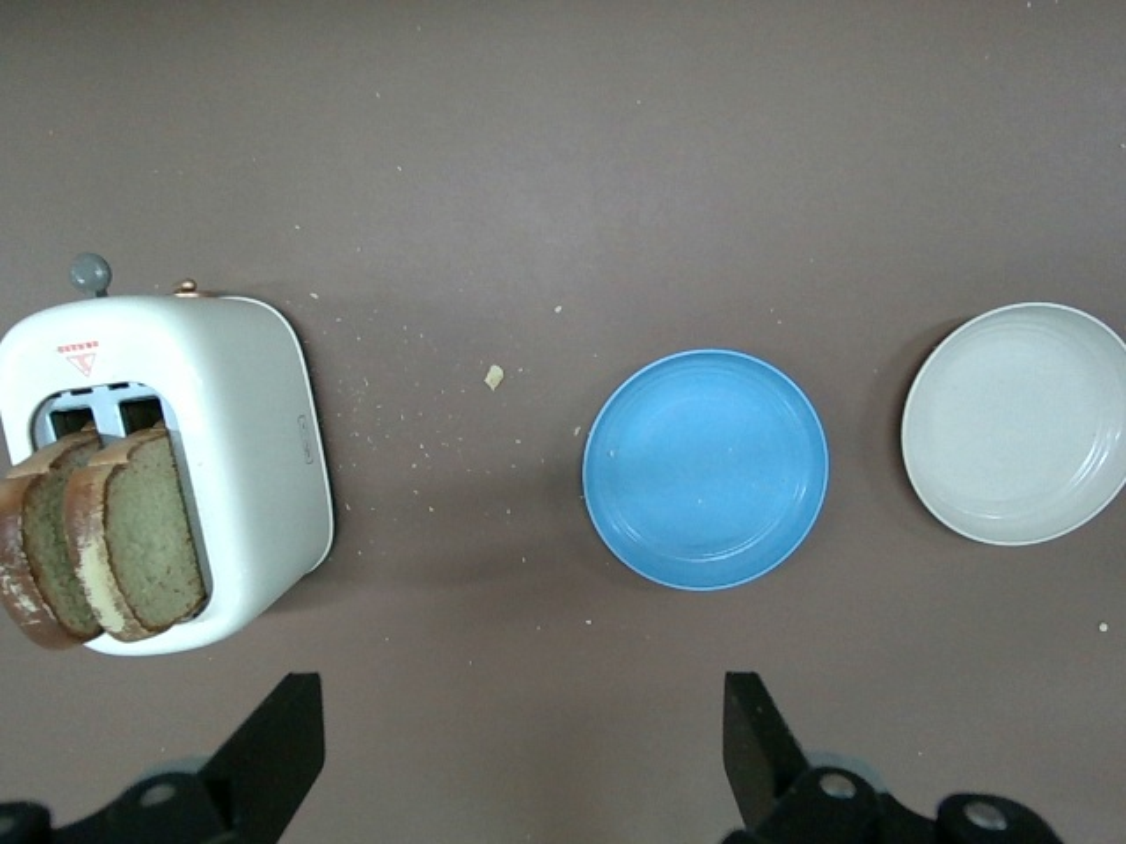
Operator: What's your best estimate of how long the slice located at (127, 514) is? Round it. Tell me briefly.
Robot: It comes to about 10 cm.
Operator: distance from camera to the slice located at (127, 514)? Round it. Tell me briefly.
Robot: Its depth is about 36 cm.
Operator: Depth estimate for the toaster located at (194, 361), please. Round it. Tell me briefly.
Robot: About 40 cm from the camera.
Operator: Ignore everything else; how wide is the blue plate located at (706, 465)? Round it. Tell me briefly.
Robot: 20 cm wide.
Operator: width of the slice located at (127, 514)? Round it. Tell me briefly.
Robot: 7 cm, roughly.
